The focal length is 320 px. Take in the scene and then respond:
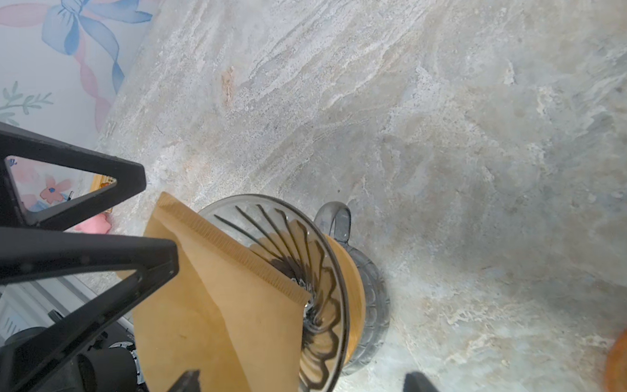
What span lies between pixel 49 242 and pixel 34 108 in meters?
0.520

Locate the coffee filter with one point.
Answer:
(225, 332)

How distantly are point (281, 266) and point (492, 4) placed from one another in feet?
1.076

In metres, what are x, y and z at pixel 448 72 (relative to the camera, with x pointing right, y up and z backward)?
(0.134, 0.115, -0.330)

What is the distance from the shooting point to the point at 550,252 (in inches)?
10.42

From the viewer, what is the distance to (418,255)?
0.297 m

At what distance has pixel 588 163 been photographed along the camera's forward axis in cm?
27.2

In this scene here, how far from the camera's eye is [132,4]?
553mm

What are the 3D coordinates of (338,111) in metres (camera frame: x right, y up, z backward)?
(0.026, 0.087, -0.362)

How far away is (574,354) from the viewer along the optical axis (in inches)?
9.59

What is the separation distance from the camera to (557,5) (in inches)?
12.26

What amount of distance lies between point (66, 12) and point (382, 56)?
469mm

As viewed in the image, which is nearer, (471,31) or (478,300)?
(478,300)

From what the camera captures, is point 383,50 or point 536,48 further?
point 383,50

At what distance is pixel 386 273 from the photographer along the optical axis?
0.990ft

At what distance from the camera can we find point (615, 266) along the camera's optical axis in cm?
24.9

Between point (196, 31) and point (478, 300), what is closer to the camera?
point (478, 300)

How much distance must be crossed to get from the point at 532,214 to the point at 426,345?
137 millimetres
